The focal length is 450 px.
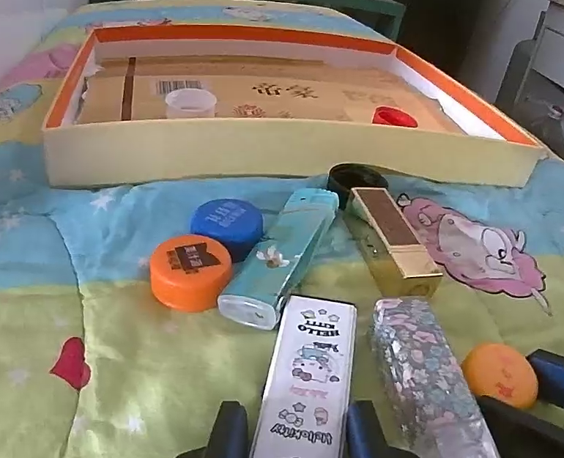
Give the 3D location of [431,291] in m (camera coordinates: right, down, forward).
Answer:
(0.058, 0.023, 0.169)

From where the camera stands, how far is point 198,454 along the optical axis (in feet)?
0.299

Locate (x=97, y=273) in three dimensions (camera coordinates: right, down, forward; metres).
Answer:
(-0.070, 0.015, 0.160)

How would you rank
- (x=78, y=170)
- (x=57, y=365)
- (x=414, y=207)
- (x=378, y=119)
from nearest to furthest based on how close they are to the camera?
(x=57, y=365) < (x=78, y=170) < (x=414, y=207) < (x=378, y=119)

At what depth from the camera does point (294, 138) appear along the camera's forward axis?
0.219m

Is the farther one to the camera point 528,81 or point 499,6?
point 499,6

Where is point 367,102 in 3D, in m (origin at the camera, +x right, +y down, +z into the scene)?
(0.064, -0.099, 0.335)

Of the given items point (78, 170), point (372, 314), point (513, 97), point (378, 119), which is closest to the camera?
point (372, 314)

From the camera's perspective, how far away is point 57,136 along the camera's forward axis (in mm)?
183

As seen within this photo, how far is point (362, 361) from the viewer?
0.146 m

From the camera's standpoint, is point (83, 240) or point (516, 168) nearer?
point (83, 240)

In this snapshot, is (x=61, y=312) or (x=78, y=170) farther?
(x=78, y=170)

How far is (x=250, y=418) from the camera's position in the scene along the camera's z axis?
124mm

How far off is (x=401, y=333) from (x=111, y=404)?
0.304 feet

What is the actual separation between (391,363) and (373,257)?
5.9cm

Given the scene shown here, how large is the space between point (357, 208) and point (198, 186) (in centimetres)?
7.3

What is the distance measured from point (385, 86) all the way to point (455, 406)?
334 millimetres

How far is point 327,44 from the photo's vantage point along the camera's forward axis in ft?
1.378

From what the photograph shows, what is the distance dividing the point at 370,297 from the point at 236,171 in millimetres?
94

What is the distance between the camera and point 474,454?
0.338ft

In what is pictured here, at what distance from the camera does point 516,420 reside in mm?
109

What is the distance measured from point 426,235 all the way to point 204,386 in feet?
0.441

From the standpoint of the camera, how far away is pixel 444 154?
0.250m
